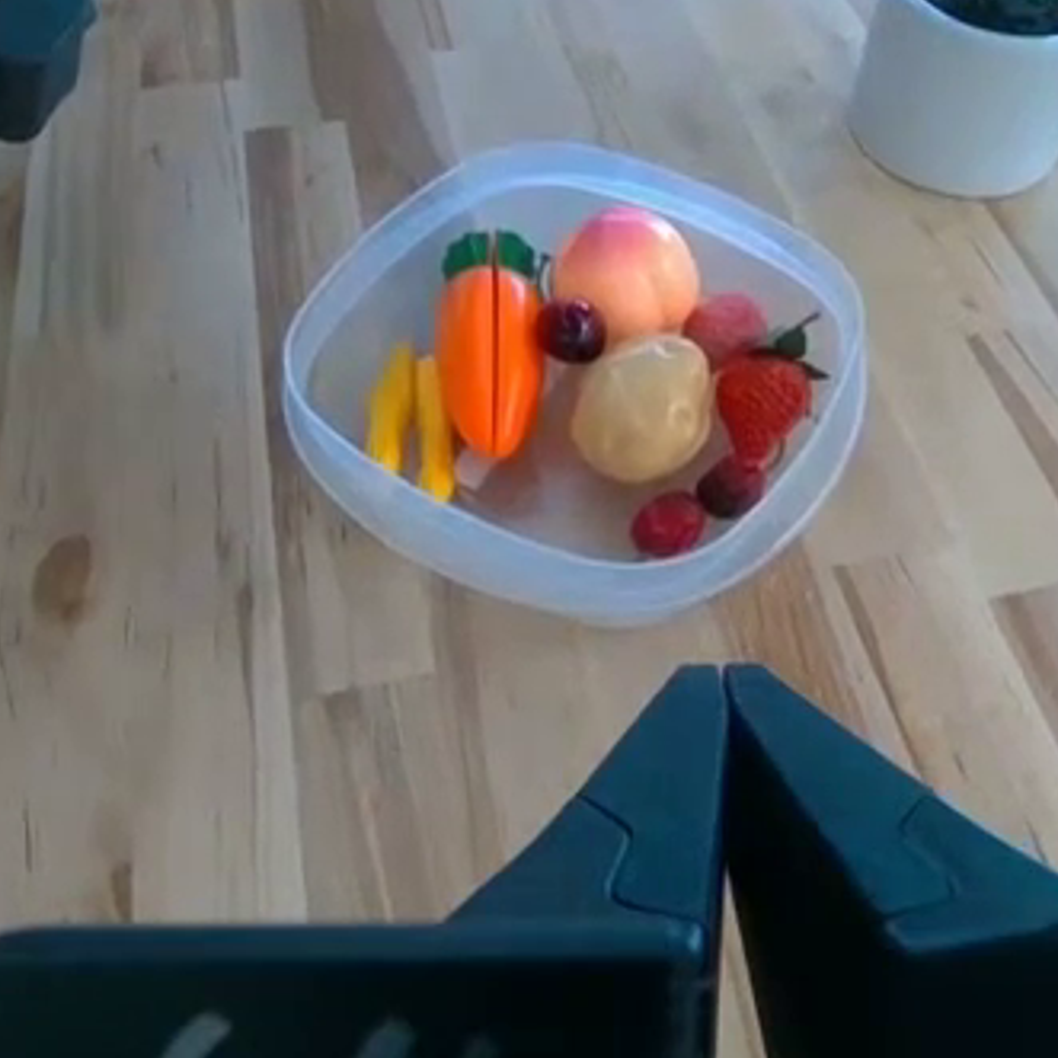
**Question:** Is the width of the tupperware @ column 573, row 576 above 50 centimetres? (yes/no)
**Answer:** no

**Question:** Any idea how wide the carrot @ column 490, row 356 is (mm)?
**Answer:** around 33 millimetres

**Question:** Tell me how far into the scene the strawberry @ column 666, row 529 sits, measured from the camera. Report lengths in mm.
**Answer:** around 344 millimetres

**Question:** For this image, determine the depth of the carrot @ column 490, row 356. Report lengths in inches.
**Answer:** around 13.6 inches

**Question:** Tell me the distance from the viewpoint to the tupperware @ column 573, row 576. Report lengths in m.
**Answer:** around 0.323 metres

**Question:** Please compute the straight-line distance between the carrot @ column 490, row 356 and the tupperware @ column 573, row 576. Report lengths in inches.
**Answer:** around 3.2 inches

